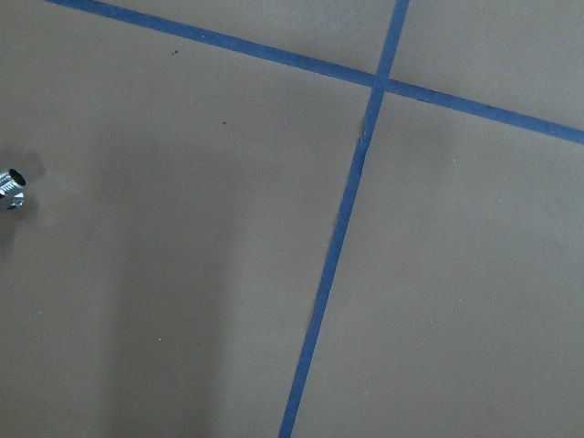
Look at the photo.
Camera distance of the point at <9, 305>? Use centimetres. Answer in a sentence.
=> The point at <9, 305> appears at a camera distance of 33.9 centimetres.
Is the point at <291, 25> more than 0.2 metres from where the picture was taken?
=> Yes.
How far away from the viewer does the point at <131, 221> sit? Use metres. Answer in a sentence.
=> The depth of the point at <131, 221> is 0.336 metres.
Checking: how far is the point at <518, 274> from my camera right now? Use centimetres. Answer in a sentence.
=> Looking through the camera, the point at <518, 274> is about 34.6 centimetres away.
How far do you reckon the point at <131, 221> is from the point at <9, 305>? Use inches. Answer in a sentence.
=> Measured point to point, the point at <131, 221> and the point at <9, 305> are 4.8 inches apart.
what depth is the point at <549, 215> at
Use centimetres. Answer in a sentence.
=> The point at <549, 215> has a depth from the camera of 34.4 centimetres.
